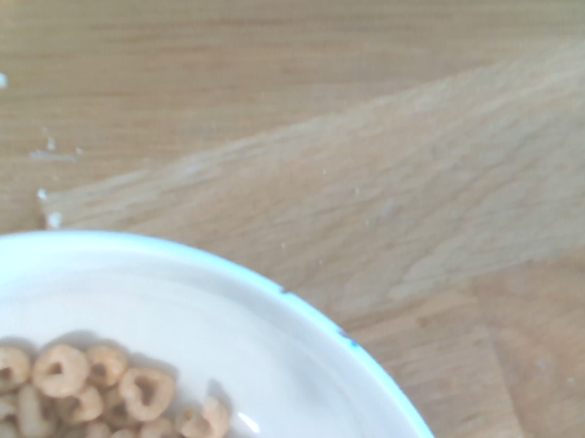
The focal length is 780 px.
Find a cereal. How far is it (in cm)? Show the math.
Pixel: (4, 367)
Edge pixels: (3, 346), (3, 393)
Span in the image = 393 - 346 = 47 px
Physical span ≈ 1.1 cm
Depth = focal length × physical span / span in the image = 780 × 1.1 / 47 = 18.3 cm
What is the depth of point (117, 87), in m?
0.202
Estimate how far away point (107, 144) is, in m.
0.201
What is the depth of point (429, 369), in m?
0.194
